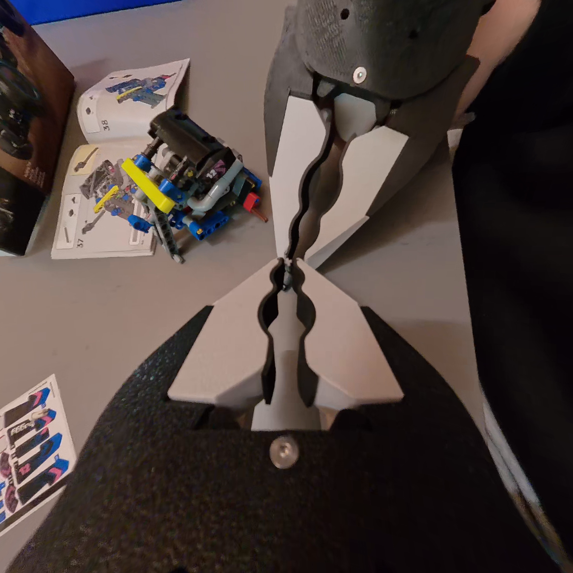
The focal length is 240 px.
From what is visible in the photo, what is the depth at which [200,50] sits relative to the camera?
29.5cm

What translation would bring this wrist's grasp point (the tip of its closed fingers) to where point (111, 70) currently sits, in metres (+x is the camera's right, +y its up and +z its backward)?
(-0.225, 0.263, -0.156)

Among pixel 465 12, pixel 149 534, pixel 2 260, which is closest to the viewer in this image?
pixel 149 534

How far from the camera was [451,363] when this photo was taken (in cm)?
15.0

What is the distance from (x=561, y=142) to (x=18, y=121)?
0.45 metres

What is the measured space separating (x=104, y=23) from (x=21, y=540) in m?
0.59

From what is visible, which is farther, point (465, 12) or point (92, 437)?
point (465, 12)

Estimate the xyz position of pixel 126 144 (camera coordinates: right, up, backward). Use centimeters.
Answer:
(-16.2, 14.4, -24.4)

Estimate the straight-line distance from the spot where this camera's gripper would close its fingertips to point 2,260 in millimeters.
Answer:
286

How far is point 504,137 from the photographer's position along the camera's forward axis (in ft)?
0.63

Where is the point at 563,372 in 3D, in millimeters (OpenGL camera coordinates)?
(163, -51, -142)

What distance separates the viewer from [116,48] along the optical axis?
1.063ft

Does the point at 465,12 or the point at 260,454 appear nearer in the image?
the point at 260,454

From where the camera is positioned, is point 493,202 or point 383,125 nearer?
point 383,125

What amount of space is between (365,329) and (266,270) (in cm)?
5.6

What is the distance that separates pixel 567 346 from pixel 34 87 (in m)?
0.51

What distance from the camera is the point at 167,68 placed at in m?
0.29

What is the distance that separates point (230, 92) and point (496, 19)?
9.05 inches

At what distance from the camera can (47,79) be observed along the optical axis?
27.0cm

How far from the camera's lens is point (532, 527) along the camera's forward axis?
18.3cm

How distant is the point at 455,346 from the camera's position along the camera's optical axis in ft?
0.50

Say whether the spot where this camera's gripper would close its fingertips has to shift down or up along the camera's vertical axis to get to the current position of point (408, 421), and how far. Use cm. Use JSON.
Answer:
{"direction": "down", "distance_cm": 4.8}

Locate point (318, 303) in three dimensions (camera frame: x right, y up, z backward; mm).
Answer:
(13, -7, -98)

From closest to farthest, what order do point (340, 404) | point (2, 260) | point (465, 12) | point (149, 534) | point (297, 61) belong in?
point (149, 534) < point (340, 404) < point (465, 12) < point (297, 61) < point (2, 260)

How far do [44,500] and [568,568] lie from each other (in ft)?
1.19

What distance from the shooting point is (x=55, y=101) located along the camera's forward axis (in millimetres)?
274

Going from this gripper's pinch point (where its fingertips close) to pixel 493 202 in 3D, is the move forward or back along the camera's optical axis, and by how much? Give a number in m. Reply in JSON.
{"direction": "forward", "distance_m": 0.029}
